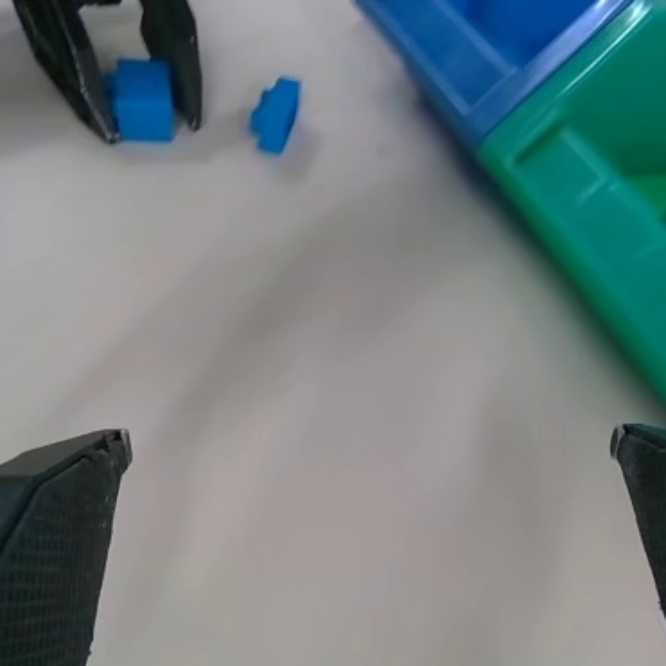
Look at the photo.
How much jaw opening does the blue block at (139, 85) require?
20 millimeters
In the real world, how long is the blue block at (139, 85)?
29 millimeters
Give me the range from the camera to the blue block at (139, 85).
248 millimeters
